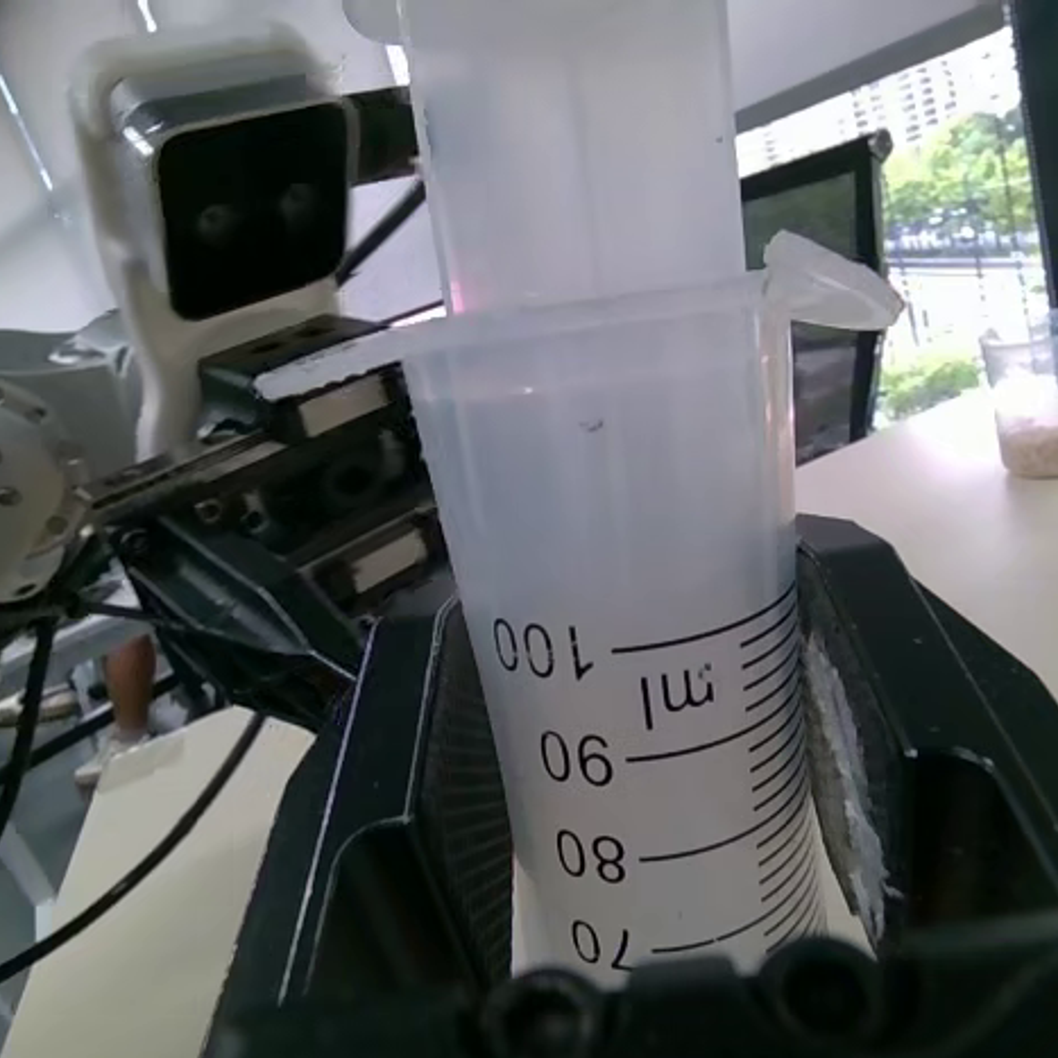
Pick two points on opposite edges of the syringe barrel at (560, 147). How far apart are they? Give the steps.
Actual span ≈ 2.6 cm
Edge pixels: (425, 157), (732, 135)
Apparent span = √((732 − 425)² + (157 − 135)²) = 308 px
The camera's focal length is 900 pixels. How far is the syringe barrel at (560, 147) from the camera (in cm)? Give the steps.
Depth = focal length × actual span / apparent span = 900 × 2.6 / 308 = 7.6 cm
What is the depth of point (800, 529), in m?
0.088
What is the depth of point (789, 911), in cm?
8.8
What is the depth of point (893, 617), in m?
0.071
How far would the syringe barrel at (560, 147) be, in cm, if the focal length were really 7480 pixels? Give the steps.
Depth = focal length × actual span / apparent span = 7480 × 2.6 / 308 = 63.1 cm
